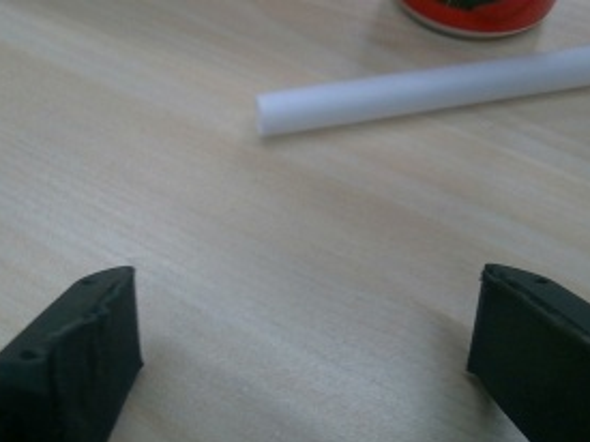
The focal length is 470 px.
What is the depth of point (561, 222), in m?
0.123
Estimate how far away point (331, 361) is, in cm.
10.7
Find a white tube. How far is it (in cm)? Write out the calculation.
Position in the image: (413, 91)
Edge pixels: (485, 62), (491, 100)
Size in pixels = sqrt((491 - 485)^2 + (100 - 62)^2) = 38 px
True size ≈ 1.2 cm
Depth = focal length * true size / size in pixels = 470 * 1.2 / 38 = 14.8 cm
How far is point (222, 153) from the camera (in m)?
0.136
